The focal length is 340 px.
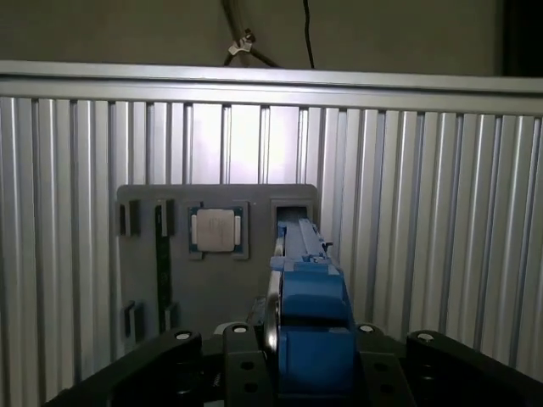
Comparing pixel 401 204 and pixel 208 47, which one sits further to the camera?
pixel 208 47

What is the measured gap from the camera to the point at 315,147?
341 millimetres

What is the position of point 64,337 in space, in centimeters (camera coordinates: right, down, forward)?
(-22.6, 14.2, 36.2)

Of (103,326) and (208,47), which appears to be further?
(208,47)

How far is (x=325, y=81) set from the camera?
1.091ft

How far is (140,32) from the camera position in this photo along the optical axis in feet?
3.50

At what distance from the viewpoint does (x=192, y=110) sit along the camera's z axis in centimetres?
34.0

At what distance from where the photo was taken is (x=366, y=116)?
0.34 meters

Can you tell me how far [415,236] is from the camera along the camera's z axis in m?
0.35

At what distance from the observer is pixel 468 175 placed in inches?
13.47

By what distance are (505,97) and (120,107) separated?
1.281ft

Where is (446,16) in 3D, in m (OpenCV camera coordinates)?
(0.563, -0.617, 1.068)

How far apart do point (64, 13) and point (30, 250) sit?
42.07 inches

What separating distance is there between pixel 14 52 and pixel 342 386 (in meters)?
1.43

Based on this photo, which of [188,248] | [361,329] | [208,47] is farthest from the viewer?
[208,47]

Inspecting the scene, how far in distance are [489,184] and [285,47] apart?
2.856ft

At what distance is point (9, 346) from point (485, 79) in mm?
574

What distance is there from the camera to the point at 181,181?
0.34 m

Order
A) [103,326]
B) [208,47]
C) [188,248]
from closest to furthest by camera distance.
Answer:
[188,248] → [103,326] → [208,47]

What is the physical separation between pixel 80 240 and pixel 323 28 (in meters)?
1.01

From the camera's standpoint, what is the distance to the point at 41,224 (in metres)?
0.35

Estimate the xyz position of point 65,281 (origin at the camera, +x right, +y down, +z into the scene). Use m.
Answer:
(-0.221, 0.079, 0.357)
